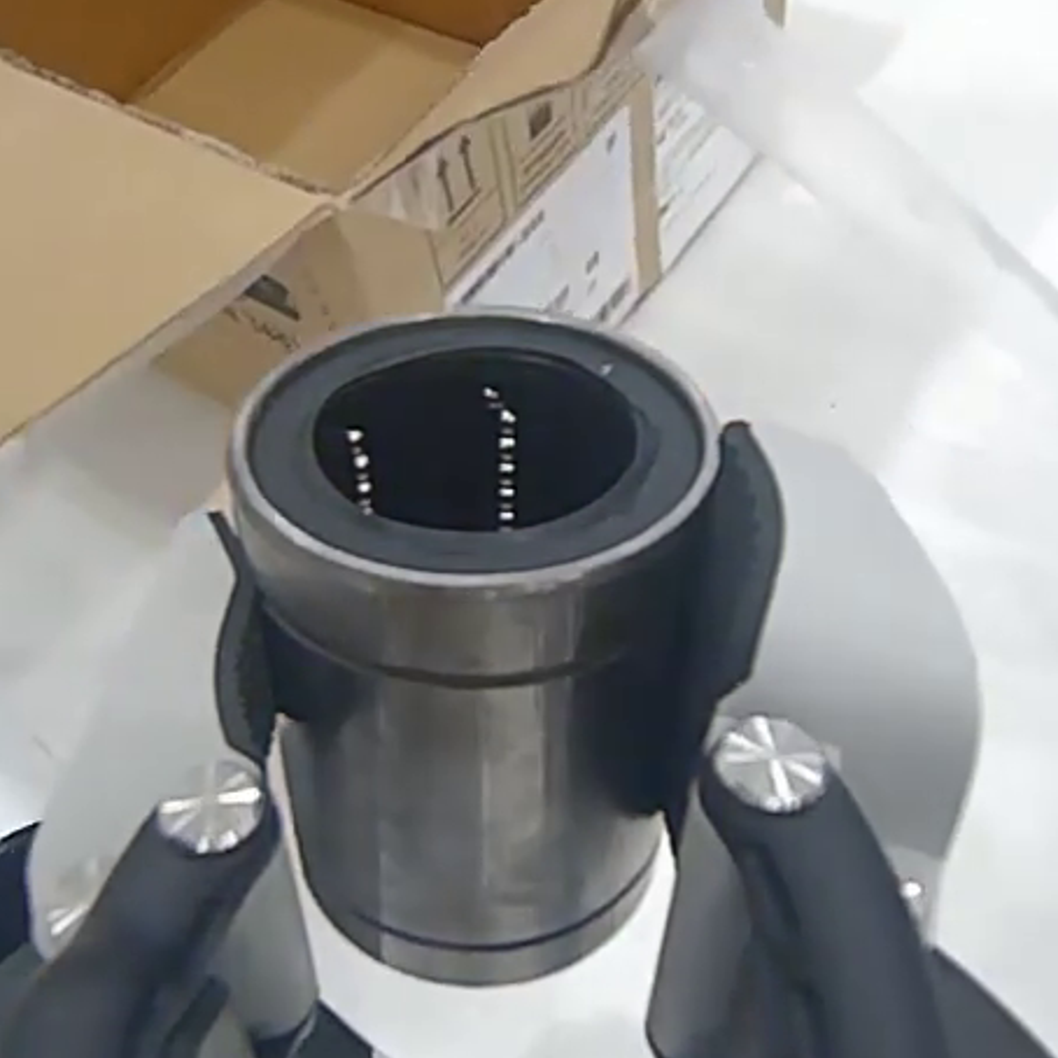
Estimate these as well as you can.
the metal cylinder seen at x=434, y=800 grip opening (cm) = 4
the metal cylinder seen at x=434, y=800 end-to-end length (cm) = 8
lens-to-metal cylinder seen at x=434, y=800 distance (cm) = 11
